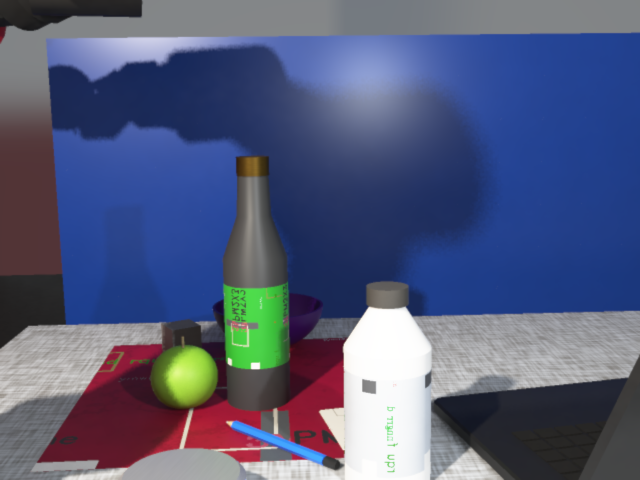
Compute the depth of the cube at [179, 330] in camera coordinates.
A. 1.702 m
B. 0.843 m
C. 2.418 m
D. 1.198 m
B. 0.843 m
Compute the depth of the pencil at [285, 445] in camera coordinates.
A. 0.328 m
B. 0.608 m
B. 0.608 m
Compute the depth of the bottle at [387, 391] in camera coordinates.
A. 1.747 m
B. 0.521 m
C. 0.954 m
B. 0.521 m
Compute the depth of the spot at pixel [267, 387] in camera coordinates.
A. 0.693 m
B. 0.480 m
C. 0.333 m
A. 0.693 m
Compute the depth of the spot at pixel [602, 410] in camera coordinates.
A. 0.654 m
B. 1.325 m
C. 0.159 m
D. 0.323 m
A. 0.654 m
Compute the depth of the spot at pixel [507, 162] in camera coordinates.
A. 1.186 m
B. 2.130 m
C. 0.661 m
A. 1.186 m
